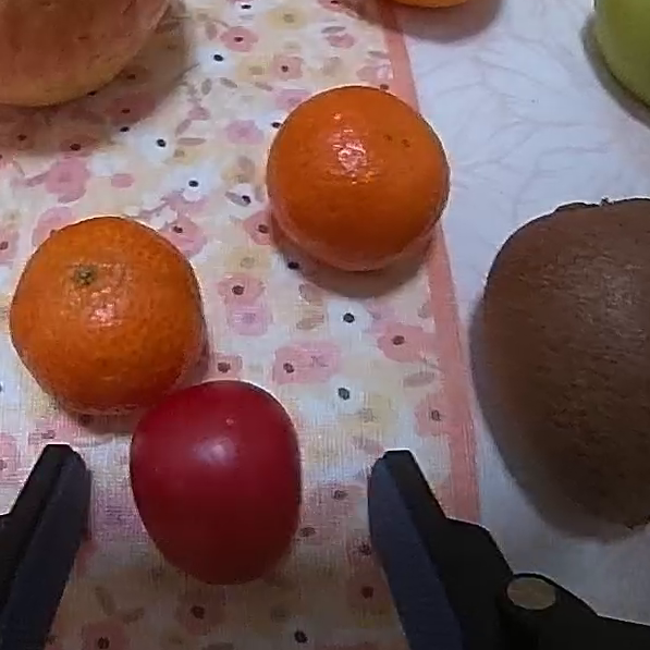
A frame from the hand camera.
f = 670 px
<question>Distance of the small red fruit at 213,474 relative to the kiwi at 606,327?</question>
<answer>2.7 inches</answer>
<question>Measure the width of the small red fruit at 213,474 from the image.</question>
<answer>1.1 inches</answer>
